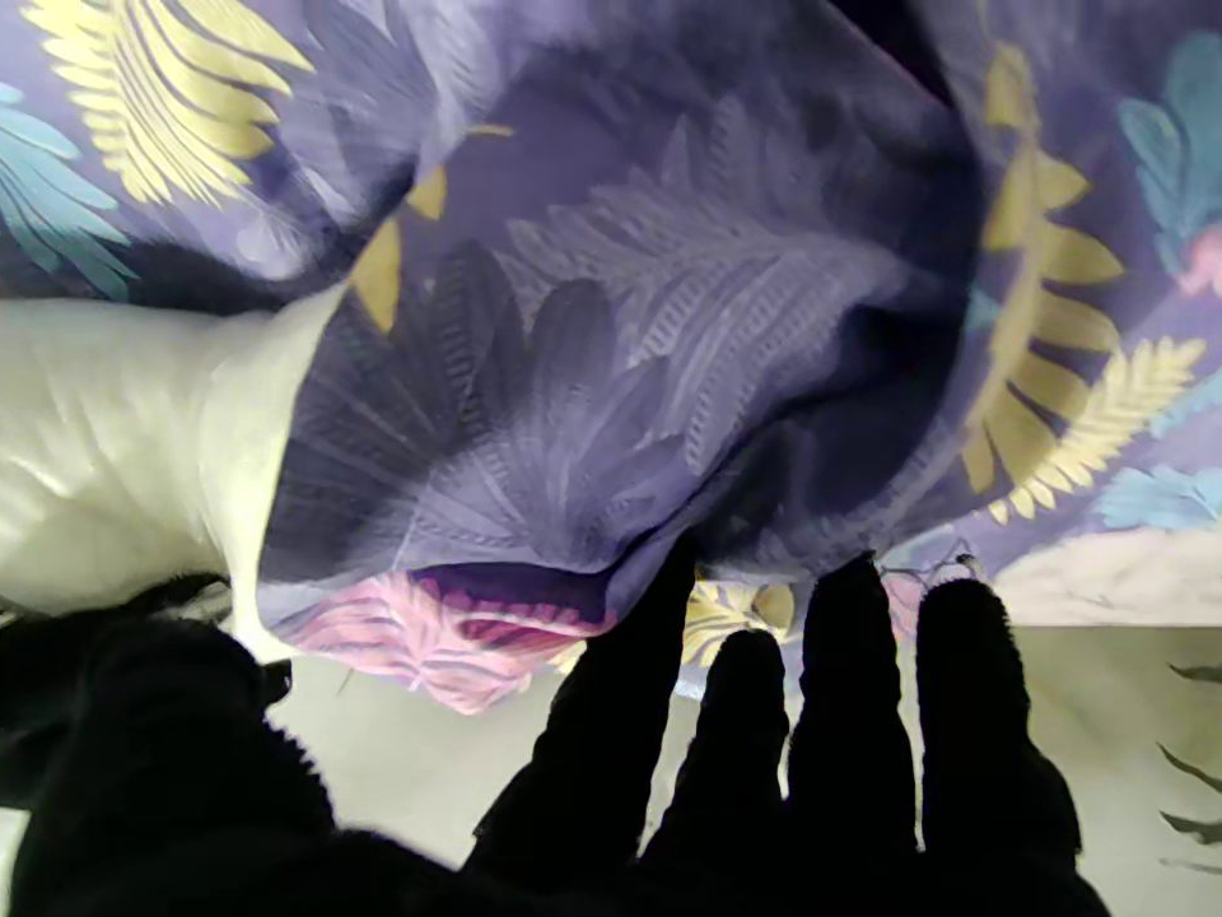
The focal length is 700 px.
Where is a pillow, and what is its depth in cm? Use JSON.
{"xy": [59, 432], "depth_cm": 19.9}
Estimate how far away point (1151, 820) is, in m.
0.605
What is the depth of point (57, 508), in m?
0.201
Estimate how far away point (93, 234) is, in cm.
20.7
